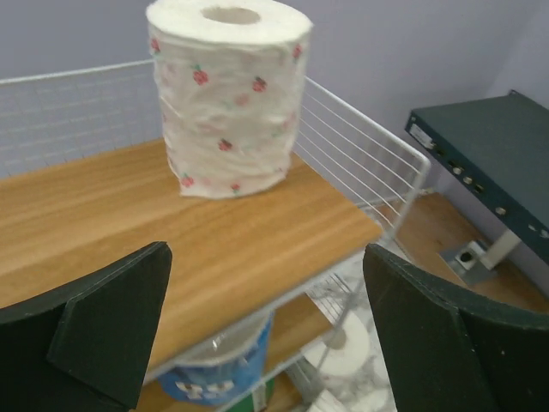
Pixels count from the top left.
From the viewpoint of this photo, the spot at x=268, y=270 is 217 mm away.
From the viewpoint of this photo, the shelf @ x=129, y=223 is 232 mm away.
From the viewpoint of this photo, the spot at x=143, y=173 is 269 mm away.
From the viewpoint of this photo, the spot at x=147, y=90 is 481 mm away.
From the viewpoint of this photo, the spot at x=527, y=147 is 561 mm away.
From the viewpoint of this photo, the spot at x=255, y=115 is 215 mm away.
